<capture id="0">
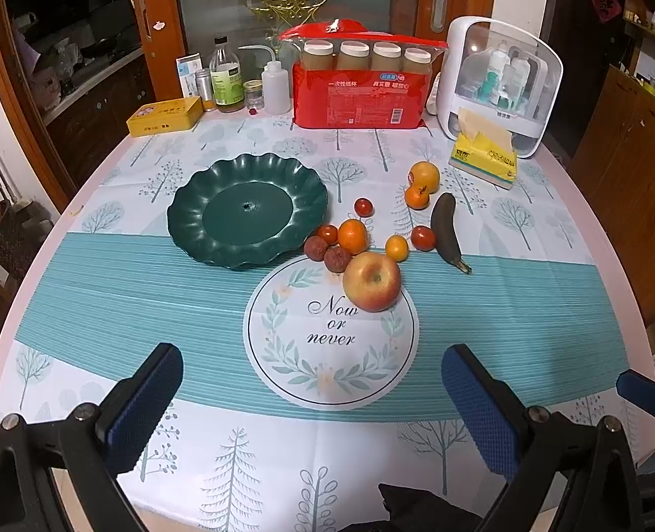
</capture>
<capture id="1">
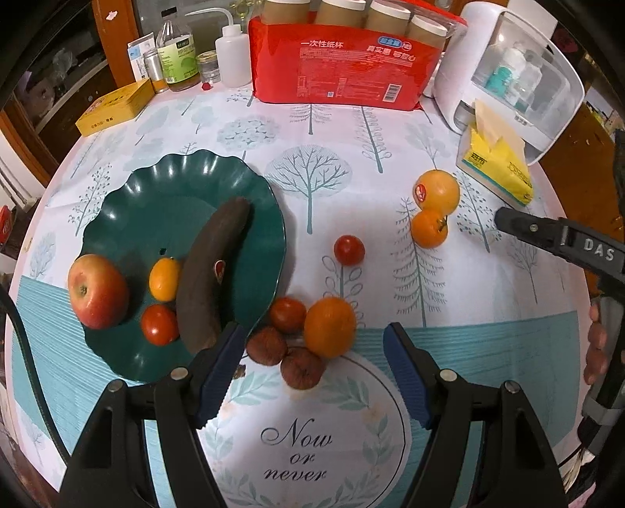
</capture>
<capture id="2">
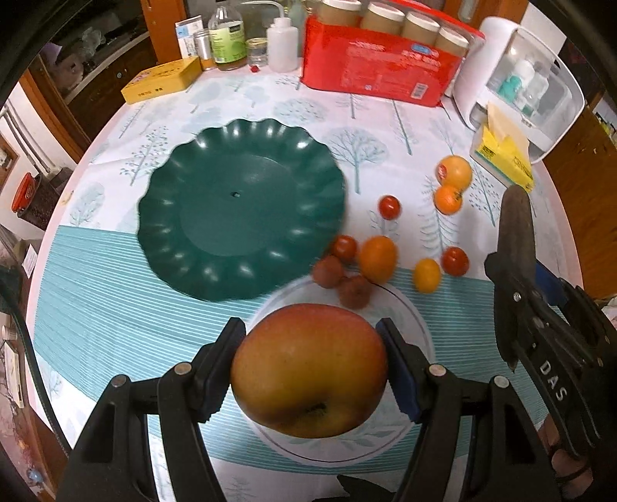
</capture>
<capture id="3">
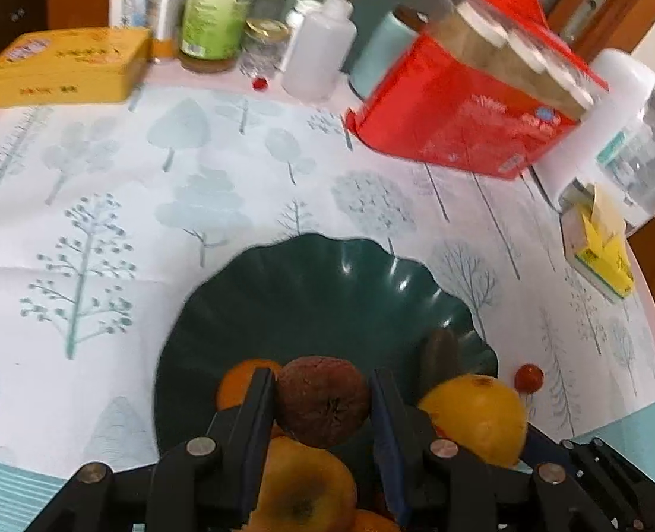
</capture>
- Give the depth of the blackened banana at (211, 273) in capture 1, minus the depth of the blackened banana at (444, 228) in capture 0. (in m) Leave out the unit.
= -0.240
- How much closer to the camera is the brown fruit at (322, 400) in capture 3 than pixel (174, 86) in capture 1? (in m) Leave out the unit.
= 0.224
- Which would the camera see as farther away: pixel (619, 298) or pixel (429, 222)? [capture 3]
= pixel (619, 298)
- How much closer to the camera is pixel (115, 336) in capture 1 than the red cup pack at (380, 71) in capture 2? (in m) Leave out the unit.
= 0.130
